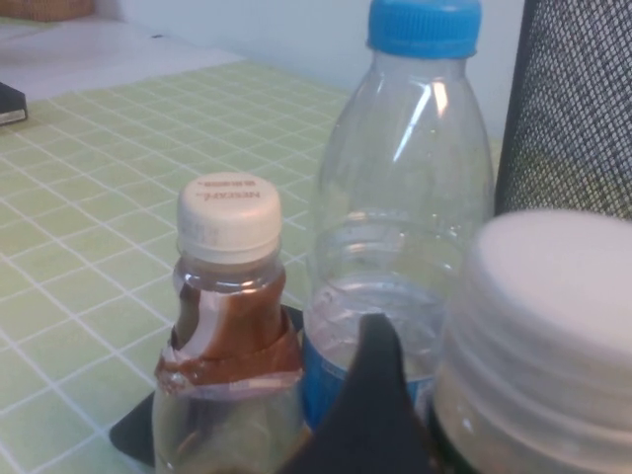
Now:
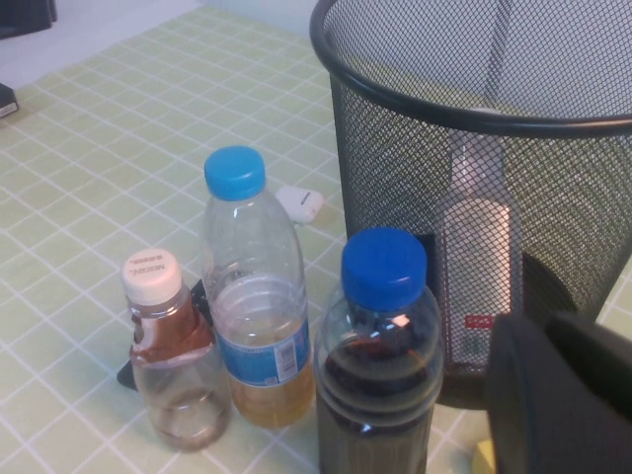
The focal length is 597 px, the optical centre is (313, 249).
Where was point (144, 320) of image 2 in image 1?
[206, 294]
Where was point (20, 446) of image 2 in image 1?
out of view
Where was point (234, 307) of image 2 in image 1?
[357, 303]
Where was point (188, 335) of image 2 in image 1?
[270, 343]
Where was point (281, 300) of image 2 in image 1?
[436, 304]
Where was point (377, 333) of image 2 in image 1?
out of view
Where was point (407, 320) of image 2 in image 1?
out of view
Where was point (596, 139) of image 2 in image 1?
out of view
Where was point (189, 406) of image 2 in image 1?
out of view
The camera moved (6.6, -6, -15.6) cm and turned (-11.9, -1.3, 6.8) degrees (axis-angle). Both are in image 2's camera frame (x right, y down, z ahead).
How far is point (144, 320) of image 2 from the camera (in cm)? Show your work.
Match in image 1: (206, 294)
Lens distortion: small
With the camera's turn undone = (206, 294) rotated by (11.9, 1.3, -6.8) degrees = (218, 181)
Shift in y = 181 - 320 = -139 px
Pixels from centre = 181 - 249 = -68 px
Depth = (focal length * move down - pixels from centre * move ahead) / shift = (597 * (-6) - (-68) * (-15.6)) / (-139) = (-3582 - 1060.8) / (-139) = -4642.8 / (-139) = 33.4 cm
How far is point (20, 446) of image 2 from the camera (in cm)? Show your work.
Match in image 1: out of view, so can't triangulate
Depth by eye ≈ 45.4 cm
